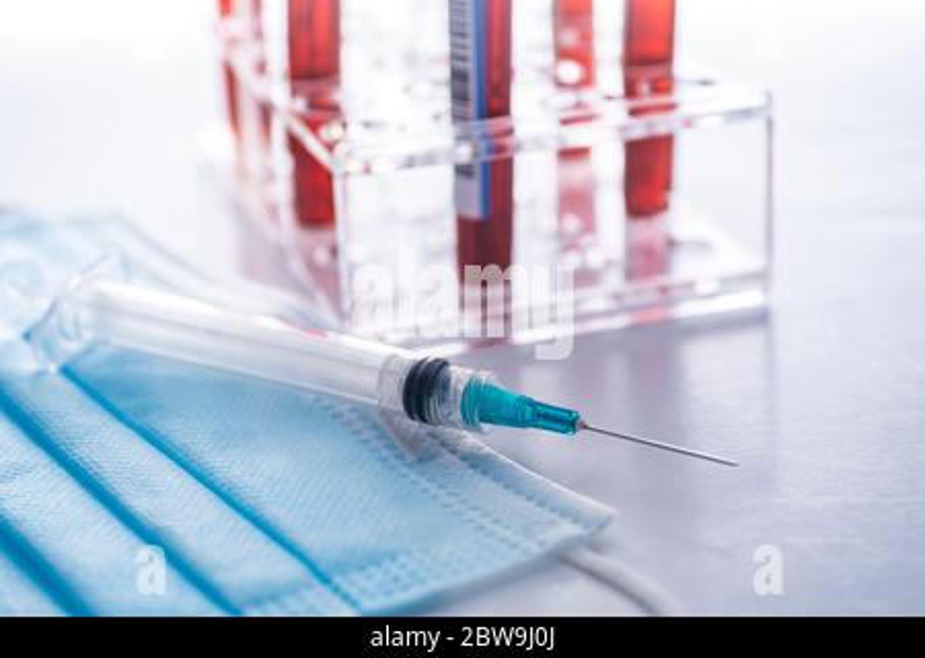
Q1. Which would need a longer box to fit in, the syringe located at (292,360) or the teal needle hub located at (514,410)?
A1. The syringe

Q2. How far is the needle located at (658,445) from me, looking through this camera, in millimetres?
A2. Around 397 millimeters

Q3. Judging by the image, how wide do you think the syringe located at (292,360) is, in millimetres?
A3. Around 9 millimeters

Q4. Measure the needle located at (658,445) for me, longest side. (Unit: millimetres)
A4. Around 26 millimeters

